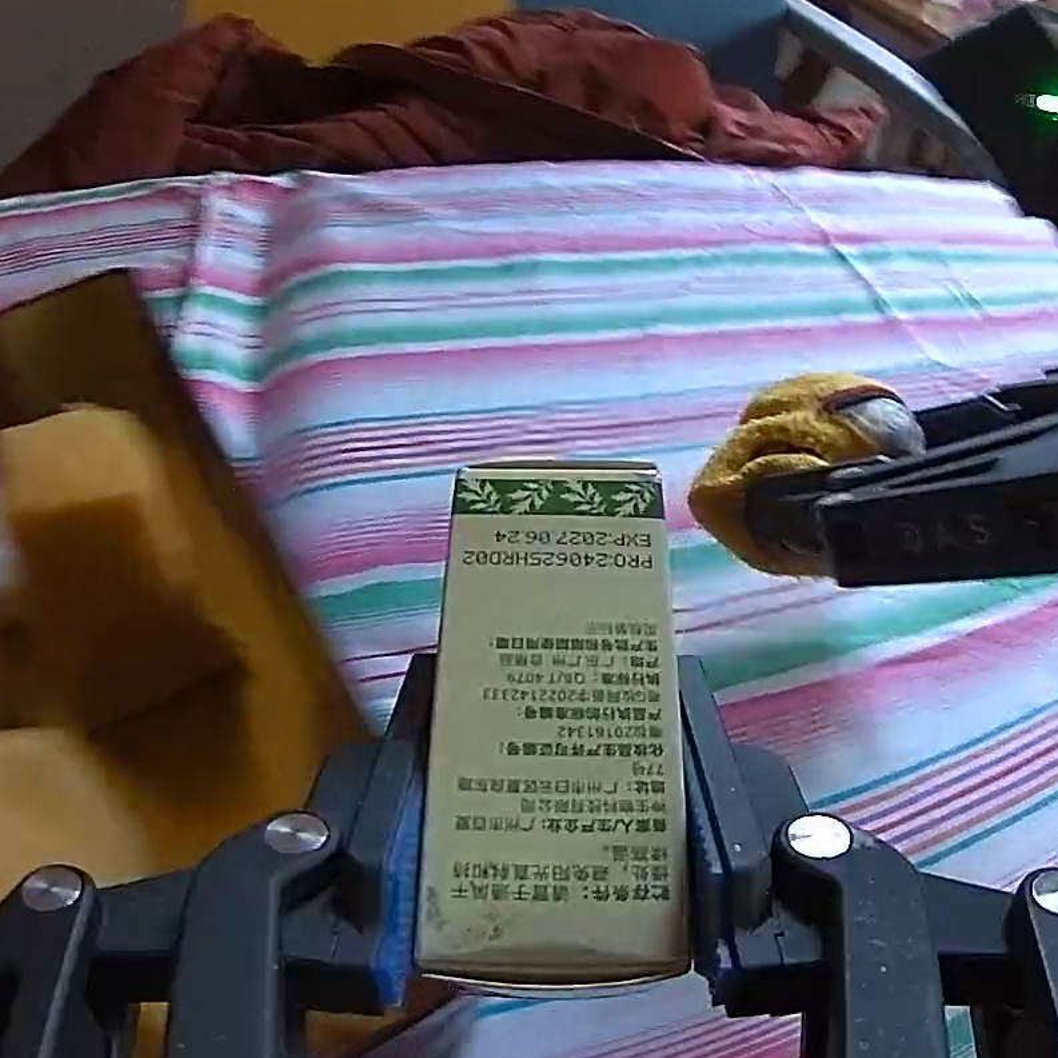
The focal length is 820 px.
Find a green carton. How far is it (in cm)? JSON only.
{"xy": [550, 717], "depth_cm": 9.4}
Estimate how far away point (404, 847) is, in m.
0.081
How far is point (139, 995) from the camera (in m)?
0.062
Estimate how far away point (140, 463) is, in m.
0.189
